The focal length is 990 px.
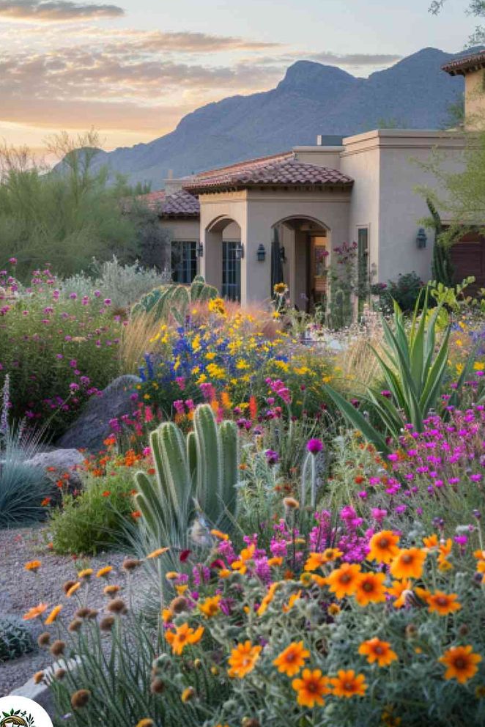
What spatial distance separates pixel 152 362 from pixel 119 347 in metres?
1.64

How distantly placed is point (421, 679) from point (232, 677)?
59 centimetres

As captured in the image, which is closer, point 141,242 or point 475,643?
point 475,643

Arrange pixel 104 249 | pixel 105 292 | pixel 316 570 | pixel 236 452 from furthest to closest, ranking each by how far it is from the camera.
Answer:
1. pixel 104 249
2. pixel 105 292
3. pixel 236 452
4. pixel 316 570

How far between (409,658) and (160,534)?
286 centimetres

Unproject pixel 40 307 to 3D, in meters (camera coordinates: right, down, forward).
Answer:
(-2.28, -0.63, 11.22)

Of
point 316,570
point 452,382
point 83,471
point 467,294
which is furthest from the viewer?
point 467,294

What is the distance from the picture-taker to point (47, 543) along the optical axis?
6421 mm

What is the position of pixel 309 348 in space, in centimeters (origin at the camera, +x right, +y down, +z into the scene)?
(72, -16, 1072)

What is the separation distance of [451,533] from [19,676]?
201cm

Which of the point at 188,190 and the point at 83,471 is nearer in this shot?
the point at 83,471

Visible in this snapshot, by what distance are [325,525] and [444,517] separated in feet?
1.78

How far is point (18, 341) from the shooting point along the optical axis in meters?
10.5

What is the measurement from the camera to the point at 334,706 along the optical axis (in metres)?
2.36

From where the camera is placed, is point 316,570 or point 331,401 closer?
point 316,570

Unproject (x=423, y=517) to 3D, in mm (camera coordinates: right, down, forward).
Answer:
(791, 669, 4322)

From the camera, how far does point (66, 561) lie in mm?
6054

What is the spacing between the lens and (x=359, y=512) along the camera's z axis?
516 cm

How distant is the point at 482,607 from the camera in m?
2.64

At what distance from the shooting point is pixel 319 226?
100ft

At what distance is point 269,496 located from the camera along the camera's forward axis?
16.0 ft

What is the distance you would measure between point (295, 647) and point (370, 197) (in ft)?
78.4

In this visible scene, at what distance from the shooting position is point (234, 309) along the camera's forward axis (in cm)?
1636
